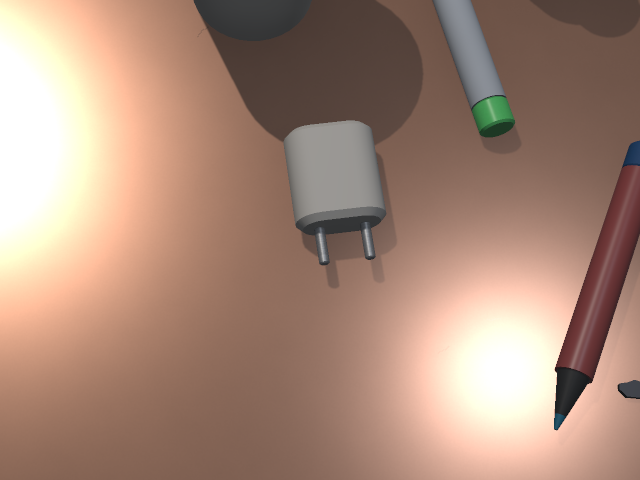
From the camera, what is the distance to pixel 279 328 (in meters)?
0.471

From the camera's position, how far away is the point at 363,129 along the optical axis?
481mm

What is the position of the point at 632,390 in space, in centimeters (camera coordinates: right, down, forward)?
(12.6, 6.1, 46.6)

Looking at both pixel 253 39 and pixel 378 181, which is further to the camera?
pixel 253 39

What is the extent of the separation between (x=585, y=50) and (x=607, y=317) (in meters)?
0.131

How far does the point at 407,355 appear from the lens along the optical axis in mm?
470

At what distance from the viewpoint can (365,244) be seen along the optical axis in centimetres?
47.2

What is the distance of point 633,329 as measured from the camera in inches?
18.81

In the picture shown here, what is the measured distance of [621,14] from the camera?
0.530 m

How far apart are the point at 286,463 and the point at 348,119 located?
0.152m

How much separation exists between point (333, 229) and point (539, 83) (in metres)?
0.119

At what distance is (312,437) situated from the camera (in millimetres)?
456

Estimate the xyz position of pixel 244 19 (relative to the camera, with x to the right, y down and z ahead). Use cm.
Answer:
(-3.2, -9.4, 49.5)

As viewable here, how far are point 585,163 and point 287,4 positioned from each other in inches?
5.76

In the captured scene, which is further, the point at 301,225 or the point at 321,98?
the point at 321,98

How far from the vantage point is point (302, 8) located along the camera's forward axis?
507 mm
